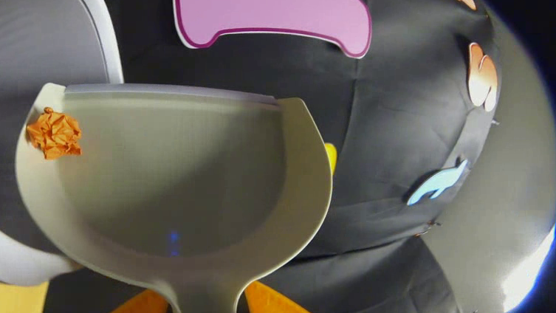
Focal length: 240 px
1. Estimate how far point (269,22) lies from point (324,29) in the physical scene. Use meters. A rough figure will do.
Roughly 0.08m in a straight line.
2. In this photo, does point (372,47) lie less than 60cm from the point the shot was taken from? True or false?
true
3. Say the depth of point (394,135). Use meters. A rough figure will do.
0.47m.
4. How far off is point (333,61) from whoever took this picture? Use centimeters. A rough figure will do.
34cm, roughly.
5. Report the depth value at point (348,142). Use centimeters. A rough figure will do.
Maybe 44cm.
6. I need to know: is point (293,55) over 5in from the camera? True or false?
true
